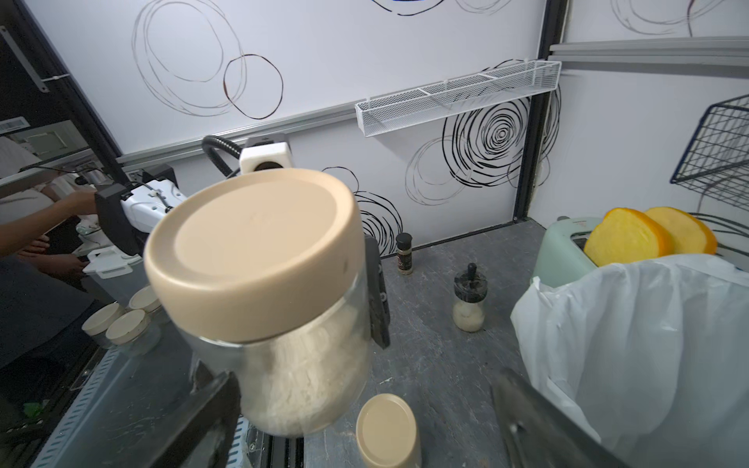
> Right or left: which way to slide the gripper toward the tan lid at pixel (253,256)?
left
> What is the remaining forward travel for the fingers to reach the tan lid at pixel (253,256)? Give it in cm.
1.0 centimeters
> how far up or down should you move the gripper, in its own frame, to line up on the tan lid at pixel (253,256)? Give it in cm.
up 4.4 centimeters
